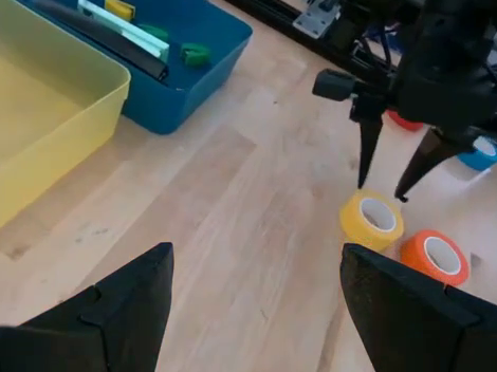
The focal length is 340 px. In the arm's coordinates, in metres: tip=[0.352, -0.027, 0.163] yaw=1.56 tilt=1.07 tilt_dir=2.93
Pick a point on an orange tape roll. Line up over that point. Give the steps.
Orange tape roll: at (429, 252)
Going straight down, the gripper lands at: (153, 368)
Offset right in the picture ~ 0.274 m
Offset up in the picture ~ 0.127 m
Picture right, in the arm's axes = (cos(yaw), sin(yaw)) = (cos(1.56), sin(1.56)) = (0.011, 1.000)
Picture up, in the arm's axes = (-sin(yaw), cos(yaw)) = (-1.000, 0.011)
Move = offset right * picture right + offset up * picture up = 0.274 * (0.011, 1.000) + 0.127 * (-1.000, 0.011) = (-0.124, 0.275) m
New position = tip + move = (0.352, -0.027) + (-0.124, 0.275) = (0.228, 0.248) m
Length of the move = sqrt((-0.124)**2 + 0.275**2) = 0.302 m
Lined up before moving (within 0.02 m)? 0.302 >= 0.02, so no
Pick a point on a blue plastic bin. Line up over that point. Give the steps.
Blue plastic bin: at (162, 101)
Going straight down, the gripper lands at: (153, 368)
Offset right in the picture ~ -0.030 m (measured parallel to the ground, though from here the point appears right of the landing spot)
Offset up in the picture ~ 0.218 m
Picture right, in the arm's axes = (cos(yaw), sin(yaw)) = (cos(1.56), sin(1.56)) = (0.011, 1.000)
Picture up, in the arm's axes = (-sin(yaw), cos(yaw)) = (-1.000, 0.011)
Move = offset right * picture right + offset up * picture up = -0.030 * (0.011, 1.000) + 0.218 * (-1.000, 0.011) = (-0.218, -0.028) m
New position = tip + move = (0.352, -0.027) + (-0.218, -0.028) = (0.134, -0.055) m
Length of the move = sqrt((-0.218)**2 + (-0.028)**2) = 0.220 m
Lined up before moving (within 0.02 m)? 0.220 >= 0.02, so no
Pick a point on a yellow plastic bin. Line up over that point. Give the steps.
Yellow plastic bin: at (4, 94)
Going straight down, the gripper lands at: (153, 368)
Offset right in the picture ~ -0.175 m
Offset up in the picture ~ 0.227 m
Picture right, in the arm's axes = (cos(yaw), sin(yaw)) = (cos(1.56), sin(1.56)) = (0.011, 1.000)
Picture up, in the arm's axes = (-sin(yaw), cos(yaw)) = (-1.000, 0.011)
Move = offset right * picture right + offset up * picture up = -0.175 * (0.011, 1.000) + 0.227 * (-1.000, 0.011) = (-0.229, -0.173) m
New position = tip + move = (0.352, -0.027) + (-0.229, -0.173) = (0.123, -0.200) m
Length of the move = sqrt((-0.229)**2 + (-0.173)**2) = 0.287 m
Lined up before moving (within 0.02 m)? 0.287 >= 0.02, so no
